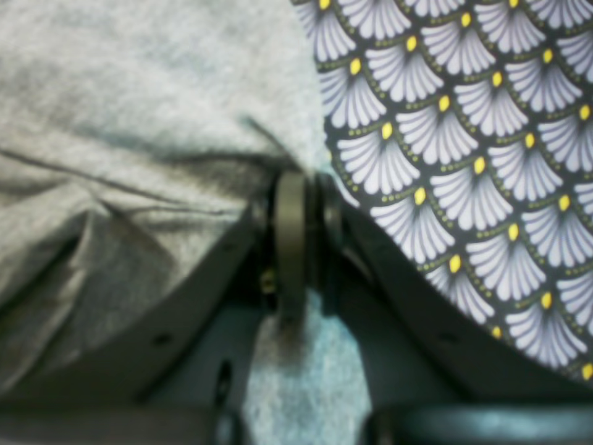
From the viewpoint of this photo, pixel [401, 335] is 6.2 centimeters away.
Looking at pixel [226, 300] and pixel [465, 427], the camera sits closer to pixel [465, 427].
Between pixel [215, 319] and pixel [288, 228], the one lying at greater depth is pixel [288, 228].
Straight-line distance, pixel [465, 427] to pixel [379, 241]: 5.0 centimeters.
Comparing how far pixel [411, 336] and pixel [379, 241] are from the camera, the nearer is pixel [411, 336].
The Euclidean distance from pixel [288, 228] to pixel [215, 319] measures 3.7 centimeters.
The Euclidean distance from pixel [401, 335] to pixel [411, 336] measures 0.4 centimeters.
